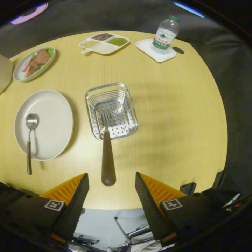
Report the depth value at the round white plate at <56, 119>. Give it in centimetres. around 26.0 centimeters
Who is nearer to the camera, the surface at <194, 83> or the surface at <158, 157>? the surface at <158, 157>
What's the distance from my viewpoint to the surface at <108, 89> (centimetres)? around 29.3 centimeters
